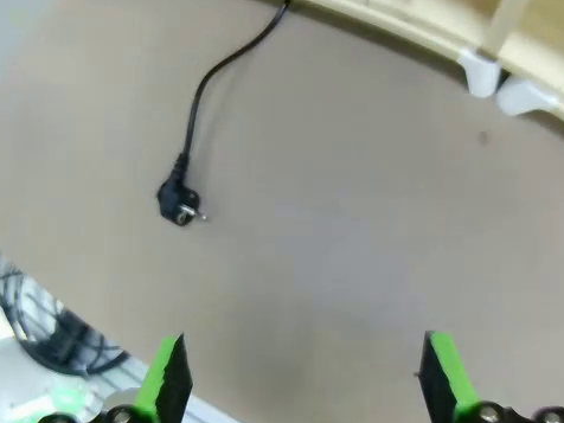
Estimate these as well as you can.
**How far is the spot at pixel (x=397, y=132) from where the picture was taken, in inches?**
Approx. 16.0 in

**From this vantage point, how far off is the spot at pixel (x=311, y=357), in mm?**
Approx. 372 mm

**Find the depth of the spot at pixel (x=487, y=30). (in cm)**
Approx. 34.6 cm

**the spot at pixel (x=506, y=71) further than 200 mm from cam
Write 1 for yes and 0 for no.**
1

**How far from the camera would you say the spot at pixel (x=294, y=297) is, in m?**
Approx. 0.386 m

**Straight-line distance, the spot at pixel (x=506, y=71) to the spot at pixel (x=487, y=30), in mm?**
Approx. 65 mm

